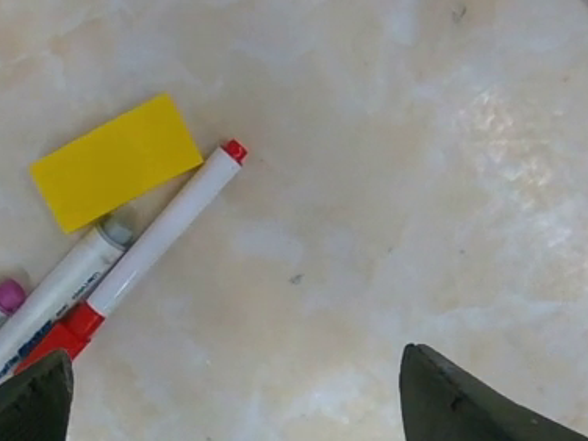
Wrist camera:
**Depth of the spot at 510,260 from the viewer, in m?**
0.234 m

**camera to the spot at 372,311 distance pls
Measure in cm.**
23.1 cm

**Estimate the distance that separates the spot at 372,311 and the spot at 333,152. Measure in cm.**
5.5 cm

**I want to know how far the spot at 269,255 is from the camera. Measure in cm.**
22.7 cm

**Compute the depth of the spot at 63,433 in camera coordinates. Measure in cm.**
13.1 cm

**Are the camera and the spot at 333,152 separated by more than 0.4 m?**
No

